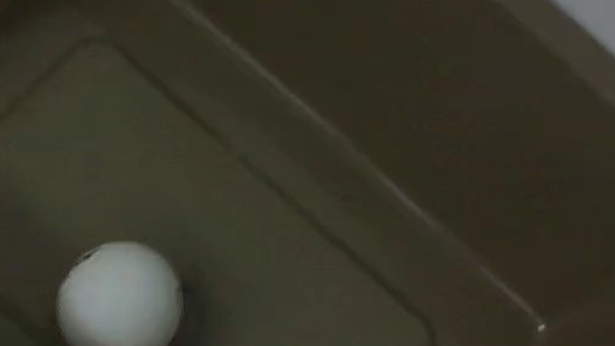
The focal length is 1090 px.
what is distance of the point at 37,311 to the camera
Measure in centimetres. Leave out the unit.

35.8

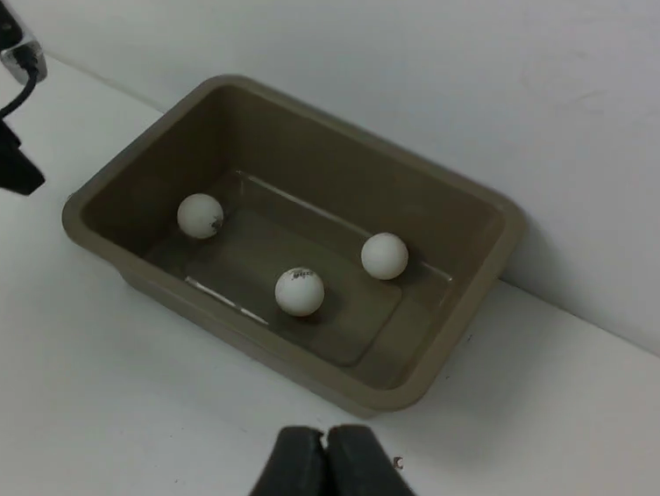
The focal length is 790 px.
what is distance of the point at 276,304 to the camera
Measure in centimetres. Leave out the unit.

67.6

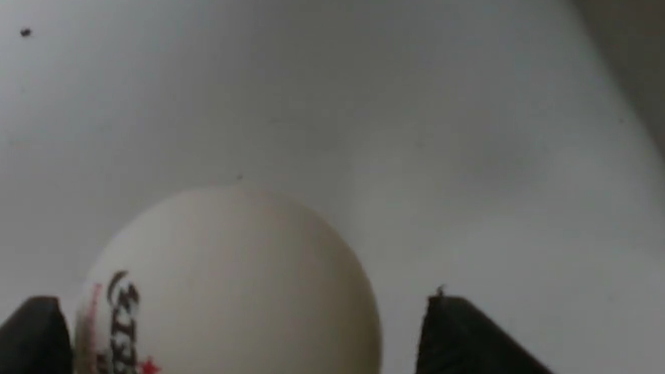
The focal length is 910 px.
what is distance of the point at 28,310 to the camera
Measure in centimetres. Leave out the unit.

10.7

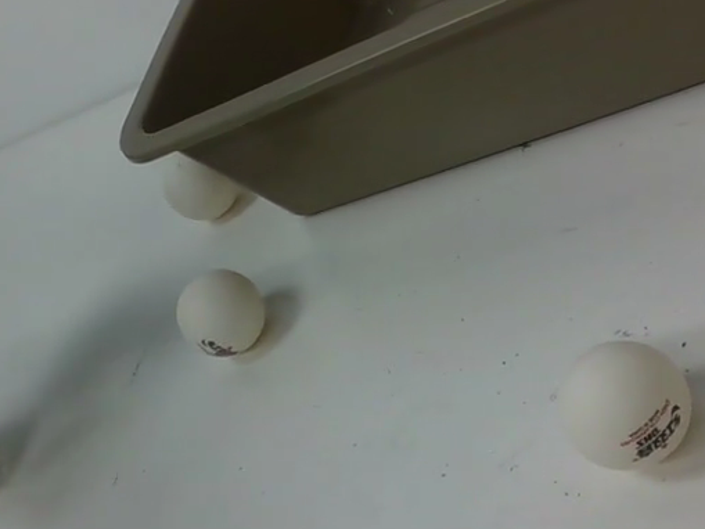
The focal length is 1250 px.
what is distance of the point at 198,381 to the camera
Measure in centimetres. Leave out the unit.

59.9

